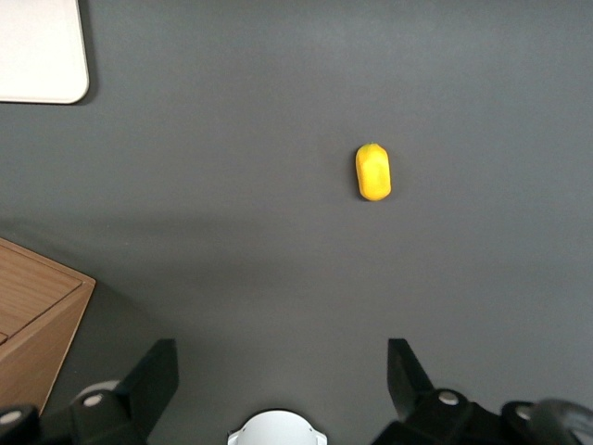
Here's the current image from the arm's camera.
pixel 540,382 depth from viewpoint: 26 inches.
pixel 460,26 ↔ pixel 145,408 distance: 22 inches.
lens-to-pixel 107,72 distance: 19 inches.
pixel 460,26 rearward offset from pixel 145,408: 14 inches.
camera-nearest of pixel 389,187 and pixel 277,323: Pixel 389,187.
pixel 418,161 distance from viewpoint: 21 inches.
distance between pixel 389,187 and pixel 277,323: 11 inches.
